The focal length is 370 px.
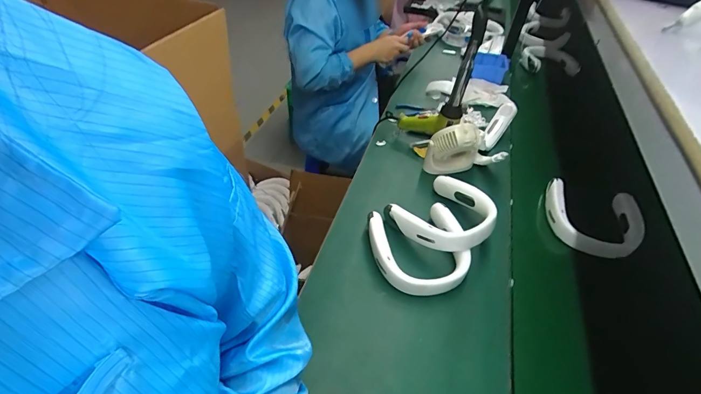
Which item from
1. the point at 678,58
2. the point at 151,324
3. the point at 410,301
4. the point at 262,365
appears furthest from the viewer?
the point at 410,301

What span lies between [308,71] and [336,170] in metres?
0.557

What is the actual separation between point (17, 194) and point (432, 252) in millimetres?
727

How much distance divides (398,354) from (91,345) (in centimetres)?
54.0

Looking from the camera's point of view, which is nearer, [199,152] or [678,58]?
[199,152]

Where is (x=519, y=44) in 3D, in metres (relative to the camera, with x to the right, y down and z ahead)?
(0.551, -0.499, 1.218)

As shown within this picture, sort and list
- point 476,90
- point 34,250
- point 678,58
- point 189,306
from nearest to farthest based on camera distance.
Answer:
point 34,250, point 189,306, point 678,58, point 476,90

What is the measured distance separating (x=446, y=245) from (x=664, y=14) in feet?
1.614

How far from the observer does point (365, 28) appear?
1.107m

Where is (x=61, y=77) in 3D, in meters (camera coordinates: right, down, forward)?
(-0.129, -0.053, 0.165)

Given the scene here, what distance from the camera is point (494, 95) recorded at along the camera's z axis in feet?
3.687

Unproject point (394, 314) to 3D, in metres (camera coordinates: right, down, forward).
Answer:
(0.081, 0.217, 0.687)

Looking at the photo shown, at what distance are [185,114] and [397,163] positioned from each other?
802mm

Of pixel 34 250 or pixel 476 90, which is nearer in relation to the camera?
pixel 34 250

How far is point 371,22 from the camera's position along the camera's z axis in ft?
3.683

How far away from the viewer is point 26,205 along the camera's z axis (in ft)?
0.447

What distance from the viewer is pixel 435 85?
3.749 feet

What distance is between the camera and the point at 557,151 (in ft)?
4.204

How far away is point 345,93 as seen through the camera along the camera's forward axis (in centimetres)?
124.5

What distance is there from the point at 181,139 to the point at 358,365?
20.95 inches

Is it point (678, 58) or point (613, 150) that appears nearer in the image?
point (678, 58)

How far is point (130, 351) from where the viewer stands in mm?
190

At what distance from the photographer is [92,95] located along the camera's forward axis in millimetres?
175
